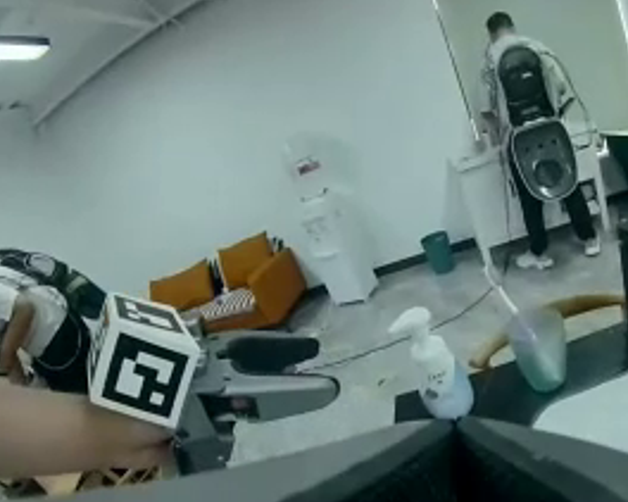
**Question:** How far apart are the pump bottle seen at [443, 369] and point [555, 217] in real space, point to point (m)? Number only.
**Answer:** 2.25

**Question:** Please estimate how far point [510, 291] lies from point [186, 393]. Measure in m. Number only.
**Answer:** 2.05

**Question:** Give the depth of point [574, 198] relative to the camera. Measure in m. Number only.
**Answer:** 1.70

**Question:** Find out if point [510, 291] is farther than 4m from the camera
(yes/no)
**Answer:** No.

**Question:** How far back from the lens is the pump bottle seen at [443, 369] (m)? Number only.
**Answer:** 0.40

